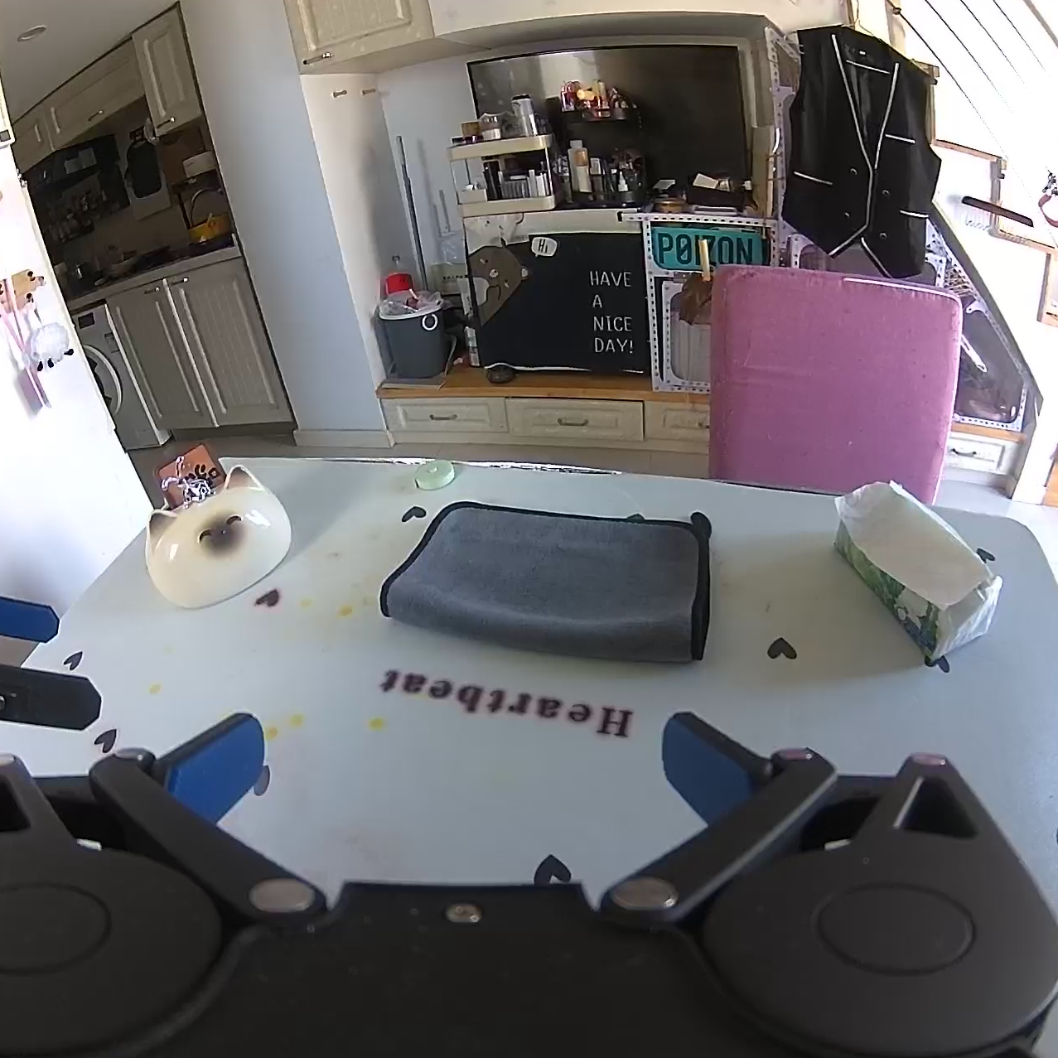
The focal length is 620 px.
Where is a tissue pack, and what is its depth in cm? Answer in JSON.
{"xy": [917, 564], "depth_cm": 44.0}
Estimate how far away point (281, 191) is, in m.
1.787
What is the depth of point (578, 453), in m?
2.112
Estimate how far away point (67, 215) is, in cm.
247.4
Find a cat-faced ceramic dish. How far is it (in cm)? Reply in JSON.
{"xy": [208, 549], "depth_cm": 62.1}
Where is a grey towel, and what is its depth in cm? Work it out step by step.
Position in the image: (507, 576)
Endpoints: (391, 574), (708, 589)
Size in the image = √((708 - 391)² + (589 - 574)²) = 317 px
Physical size ≈ 30.1 cm
Distance = focal length · physical size / size in the image = 620 · 30.1 / 317 = 58.9 cm
